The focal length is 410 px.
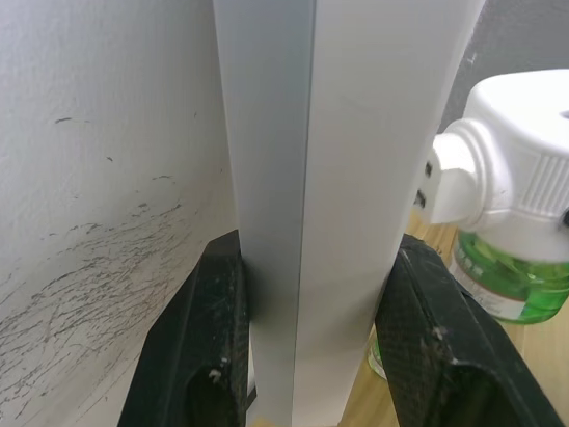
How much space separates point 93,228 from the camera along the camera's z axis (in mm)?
101

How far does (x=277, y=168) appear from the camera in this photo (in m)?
0.061

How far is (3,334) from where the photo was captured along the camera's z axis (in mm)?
93

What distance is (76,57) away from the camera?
0.078 m

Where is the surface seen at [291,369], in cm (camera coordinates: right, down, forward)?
(0.1, 3.6, 9.7)

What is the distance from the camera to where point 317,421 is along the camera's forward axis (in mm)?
118

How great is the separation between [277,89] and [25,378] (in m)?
0.103

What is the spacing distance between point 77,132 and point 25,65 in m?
0.017

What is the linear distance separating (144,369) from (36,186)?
47 mm

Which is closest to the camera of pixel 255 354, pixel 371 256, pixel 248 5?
pixel 248 5

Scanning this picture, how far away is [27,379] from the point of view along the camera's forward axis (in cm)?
10.7

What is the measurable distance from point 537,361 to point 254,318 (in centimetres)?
36.2

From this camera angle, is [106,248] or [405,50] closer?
[405,50]

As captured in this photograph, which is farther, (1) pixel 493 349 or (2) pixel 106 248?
(2) pixel 106 248

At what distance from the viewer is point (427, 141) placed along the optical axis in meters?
0.059

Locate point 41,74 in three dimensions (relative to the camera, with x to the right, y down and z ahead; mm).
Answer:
(-45, -26, 74)

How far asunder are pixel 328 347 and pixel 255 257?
31 millimetres

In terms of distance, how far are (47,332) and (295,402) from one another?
67 millimetres

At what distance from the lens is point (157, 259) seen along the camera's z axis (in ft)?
0.418

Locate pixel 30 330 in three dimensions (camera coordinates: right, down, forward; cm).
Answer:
(-6.2, 2.9, 9.9)

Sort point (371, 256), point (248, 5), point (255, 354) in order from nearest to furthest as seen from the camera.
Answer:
point (248, 5) < point (371, 256) < point (255, 354)

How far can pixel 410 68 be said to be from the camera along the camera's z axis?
2.05 inches
